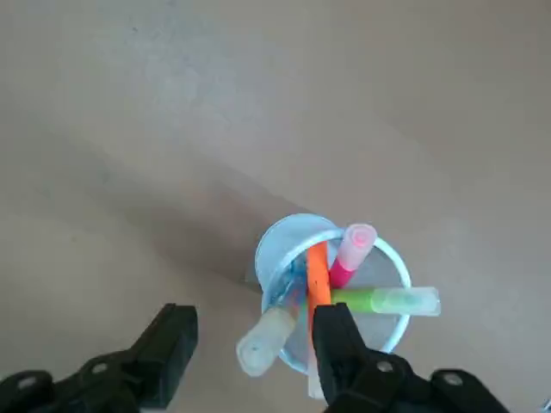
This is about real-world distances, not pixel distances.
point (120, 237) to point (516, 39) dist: 37 centimetres.
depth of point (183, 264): 26 centimetres.
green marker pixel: (382, 301)
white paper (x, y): Not in view.
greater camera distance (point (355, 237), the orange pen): The orange pen.
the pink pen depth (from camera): 17 centimetres.
